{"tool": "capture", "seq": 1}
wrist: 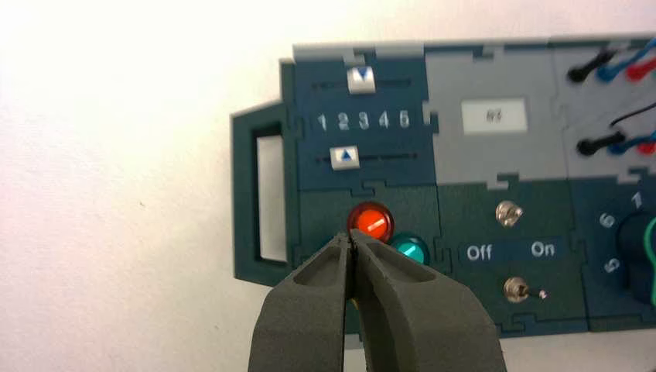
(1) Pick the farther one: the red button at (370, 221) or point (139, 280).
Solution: point (139, 280)
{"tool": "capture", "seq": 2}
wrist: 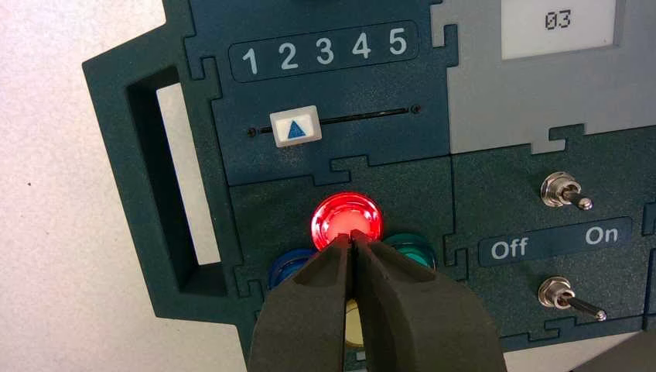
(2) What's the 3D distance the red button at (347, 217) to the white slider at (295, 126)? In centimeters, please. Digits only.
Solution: 4.7
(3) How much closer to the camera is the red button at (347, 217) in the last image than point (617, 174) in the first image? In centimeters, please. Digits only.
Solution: 9.9
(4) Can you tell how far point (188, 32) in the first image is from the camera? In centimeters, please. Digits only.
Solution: 34.8
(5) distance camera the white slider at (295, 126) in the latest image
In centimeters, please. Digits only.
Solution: 12.8
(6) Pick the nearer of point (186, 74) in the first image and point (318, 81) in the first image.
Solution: point (318, 81) in the first image
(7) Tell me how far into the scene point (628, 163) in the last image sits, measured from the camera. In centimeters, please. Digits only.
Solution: 15.6
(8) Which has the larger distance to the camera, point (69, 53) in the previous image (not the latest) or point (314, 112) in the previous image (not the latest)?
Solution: point (69, 53) in the previous image (not the latest)
